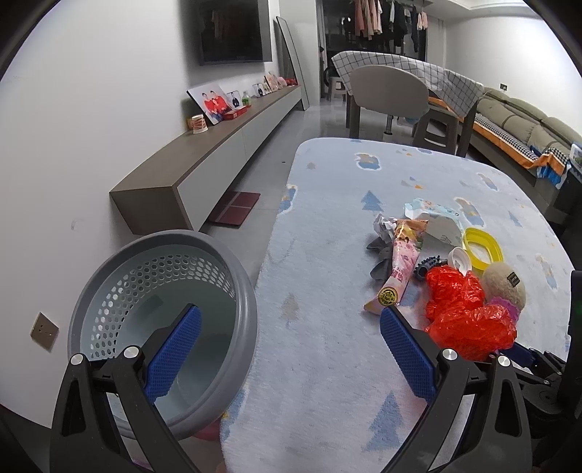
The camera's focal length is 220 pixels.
Need to know how much deeper the point at (281, 153) is than the point at (168, 338).
(1) 147.3cm (2) 298.6cm
(1) 147.3cm
What's the range from the camera to the point at (475, 160)?
(1) 87.2cm (2) 153.7cm
(2) 153.7cm
is the camera less than 200cm away from the point at (353, 112)
(1) No (2) Yes
(2) Yes
Relative to the camera, is the point at (184, 164) nearer than the point at (232, 283)?
(1) Yes (2) No
(2) No
Camera distance of the point at (232, 201)?
(1) 110.5cm (2) 70.2cm (3) 28.3cm (4) 44.6cm
(1) 110.5cm
